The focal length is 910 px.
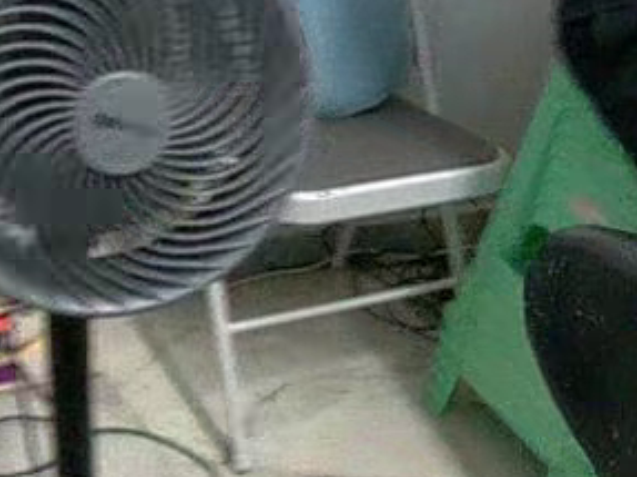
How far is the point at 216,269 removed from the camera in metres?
0.608

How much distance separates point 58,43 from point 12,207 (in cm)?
10.7

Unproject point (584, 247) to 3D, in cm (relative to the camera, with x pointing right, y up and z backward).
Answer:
(2.8, -0.1, -10.0)

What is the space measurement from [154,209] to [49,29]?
5.41 inches

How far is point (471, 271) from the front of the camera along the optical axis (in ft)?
4.139

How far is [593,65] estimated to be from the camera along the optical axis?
94.7cm

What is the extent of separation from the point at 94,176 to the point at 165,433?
73.2 centimetres

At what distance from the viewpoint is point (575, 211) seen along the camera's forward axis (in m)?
1.094

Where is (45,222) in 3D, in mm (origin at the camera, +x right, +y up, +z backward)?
(-172, 10, -552)

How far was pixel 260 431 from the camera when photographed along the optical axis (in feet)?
4.102

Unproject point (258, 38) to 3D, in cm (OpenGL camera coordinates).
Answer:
(-3.8, 12.7, -56.7)

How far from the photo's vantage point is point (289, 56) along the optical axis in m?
0.578

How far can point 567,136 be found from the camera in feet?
3.592

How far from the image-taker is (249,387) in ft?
4.331

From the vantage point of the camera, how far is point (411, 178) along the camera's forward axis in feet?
3.672
